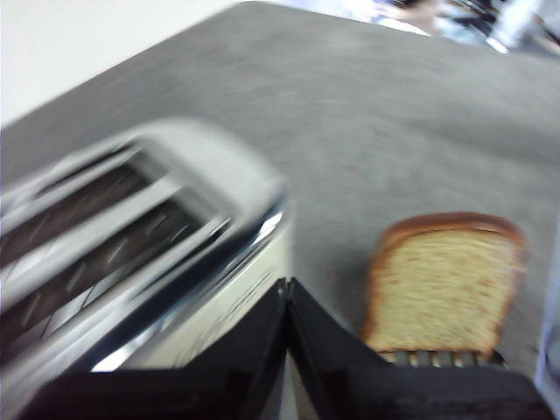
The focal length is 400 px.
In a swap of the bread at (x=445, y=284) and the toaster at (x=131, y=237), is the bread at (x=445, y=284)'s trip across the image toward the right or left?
left
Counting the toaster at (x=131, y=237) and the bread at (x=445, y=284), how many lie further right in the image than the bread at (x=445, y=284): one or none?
none
